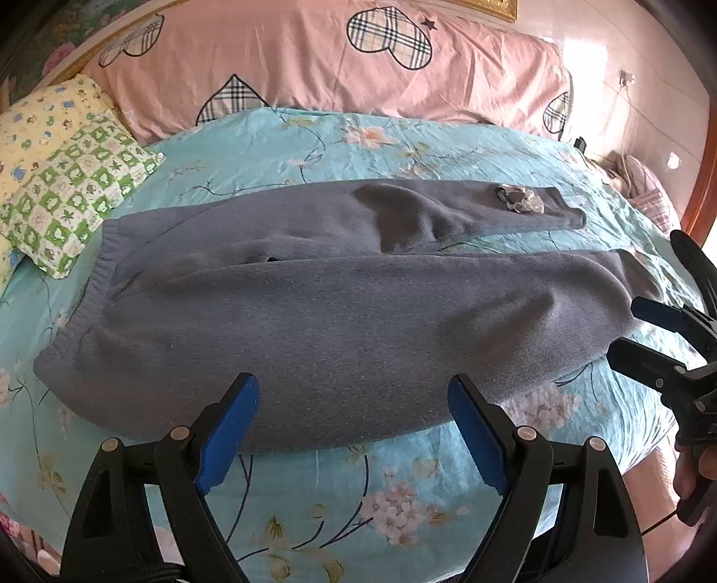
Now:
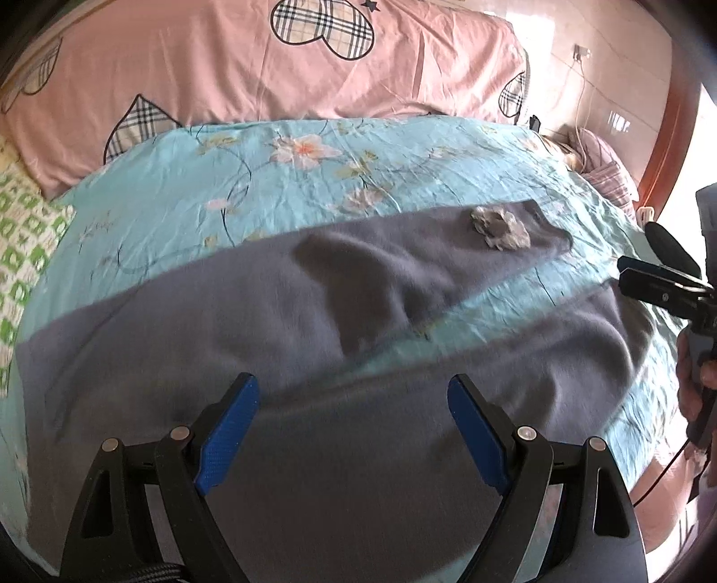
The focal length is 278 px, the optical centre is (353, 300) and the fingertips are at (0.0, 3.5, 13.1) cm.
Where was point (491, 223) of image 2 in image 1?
[512, 193]
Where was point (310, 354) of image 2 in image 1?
[357, 244]
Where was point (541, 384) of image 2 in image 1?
[541, 297]
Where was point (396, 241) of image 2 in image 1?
[433, 195]
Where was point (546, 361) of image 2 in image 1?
[547, 283]
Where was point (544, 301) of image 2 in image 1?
[551, 248]
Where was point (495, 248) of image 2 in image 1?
[514, 210]
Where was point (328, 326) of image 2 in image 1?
[373, 233]
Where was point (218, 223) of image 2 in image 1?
[297, 172]
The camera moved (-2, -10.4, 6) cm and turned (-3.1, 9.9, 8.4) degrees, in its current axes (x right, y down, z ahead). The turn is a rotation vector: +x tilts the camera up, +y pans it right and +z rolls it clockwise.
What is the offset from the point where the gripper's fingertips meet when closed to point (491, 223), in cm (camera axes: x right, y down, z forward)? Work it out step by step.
Same point in image 1: (512, 193)
Lens distortion: too large to triangulate
Estimated depth ≈ 28.4 cm
Right of the camera ≈ 16.0 cm
Down from the camera ≈ -8.9 cm
Offset = (right, down, depth) − fingertips = (16.0, -8.9, 28.4) − (0.0, 3.5, 13.1) = (16.0, -12.4, 15.3) cm
Between the fingers? no
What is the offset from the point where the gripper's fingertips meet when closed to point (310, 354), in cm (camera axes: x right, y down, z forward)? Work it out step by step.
Same point in image 1: (357, 244)
Lens distortion: small
Corrected for the turn = (357, 244) rotated by (3.1, -9.9, -8.4) degrees = (299, 231)
Parallax in y = 231 − 354 = -123 px
Pixels from centre = 231 − 300 = -69 px
Depth = (focal length × move down − pixels from centre × move ahead) / parallax = (278 × (-10.4) − (-69) × 6) / (-123) = (-2891.2 − (-414)) / (-123) = -2477.2 / (-123) = 20.1 cm
Right of the camera = (x − centre x) × depth / focal length = (310 − 353) × 20.1 / 278 = -3.1 cm
Down from the camera = (y − centre y) × depth / focal length = (354 − 300) × 20.1 / 278 = 3.9 cm
Offset = (right, down, depth) − fingertips = (-3.1, 3.9, 20.1) − (0.0, 3.5, 13.1) = (-3.1, 0.4, 7.0) cm
Between the fingers? no
